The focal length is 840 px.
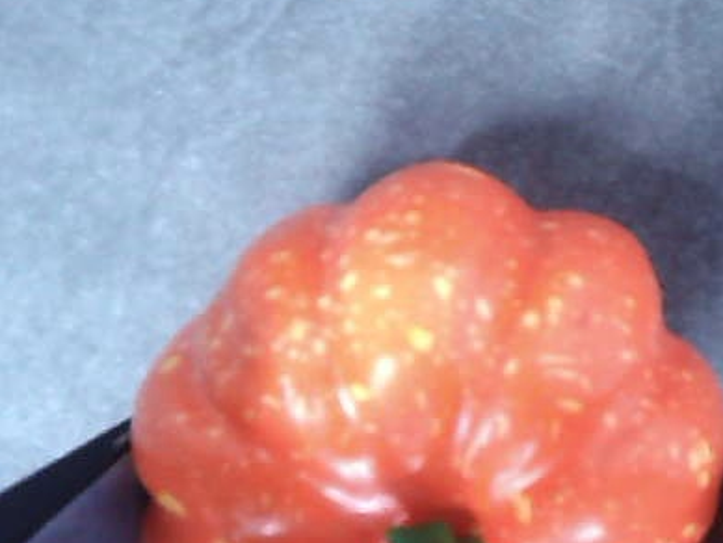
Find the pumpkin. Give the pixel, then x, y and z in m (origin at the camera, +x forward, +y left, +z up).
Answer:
[433, 363], at (0.094, -0.008, -0.010)

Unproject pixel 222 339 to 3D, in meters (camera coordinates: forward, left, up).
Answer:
(0.105, 0.017, -0.008)

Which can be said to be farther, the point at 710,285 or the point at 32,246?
the point at 32,246

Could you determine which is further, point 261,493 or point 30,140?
point 30,140

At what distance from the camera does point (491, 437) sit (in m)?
0.093

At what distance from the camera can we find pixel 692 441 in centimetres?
9.6

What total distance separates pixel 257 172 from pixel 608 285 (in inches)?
2.97

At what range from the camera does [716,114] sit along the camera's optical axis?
13.6 cm

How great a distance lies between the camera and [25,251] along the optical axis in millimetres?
166

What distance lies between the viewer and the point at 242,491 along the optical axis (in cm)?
9.9

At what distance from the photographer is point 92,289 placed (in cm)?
16.5

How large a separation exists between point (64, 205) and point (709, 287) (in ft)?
0.389

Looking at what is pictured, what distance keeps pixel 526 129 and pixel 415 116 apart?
0.020 m

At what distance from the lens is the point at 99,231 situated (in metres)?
0.162

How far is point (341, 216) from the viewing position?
110 mm

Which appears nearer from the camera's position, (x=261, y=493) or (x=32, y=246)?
(x=261, y=493)

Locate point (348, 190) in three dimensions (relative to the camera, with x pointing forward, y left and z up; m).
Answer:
(0.151, 0.002, 0.015)
